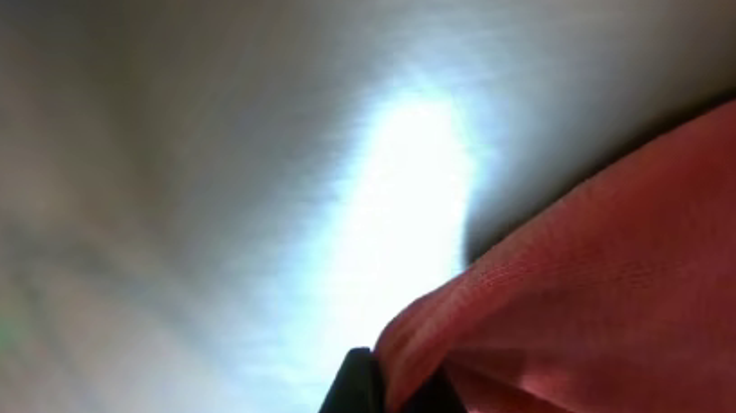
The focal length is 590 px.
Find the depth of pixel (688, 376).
The depth is 9.4 centimeters.
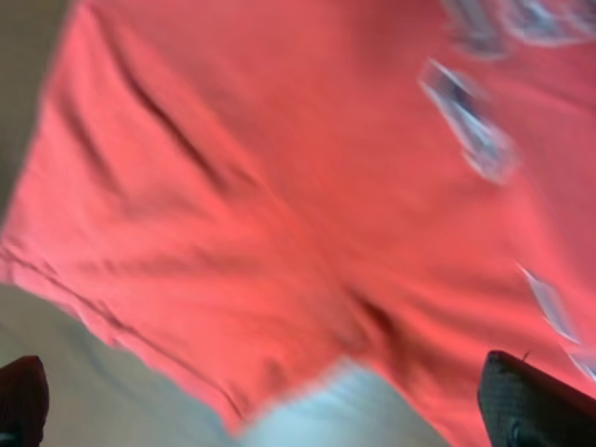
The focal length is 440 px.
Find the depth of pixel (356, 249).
The depth is 20.4 centimeters.
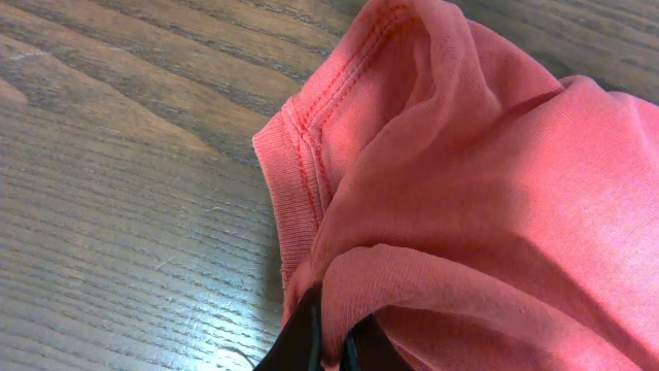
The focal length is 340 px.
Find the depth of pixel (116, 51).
The depth is 12.5 centimeters.
